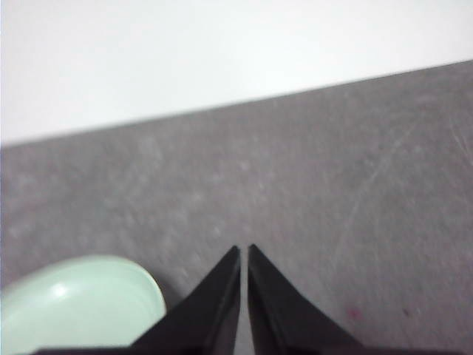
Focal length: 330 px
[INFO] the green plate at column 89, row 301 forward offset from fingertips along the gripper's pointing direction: 5.8 in
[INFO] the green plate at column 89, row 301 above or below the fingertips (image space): Below
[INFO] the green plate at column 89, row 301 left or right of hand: Left
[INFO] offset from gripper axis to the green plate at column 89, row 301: Left: 5.7 in, down: 6.0 in
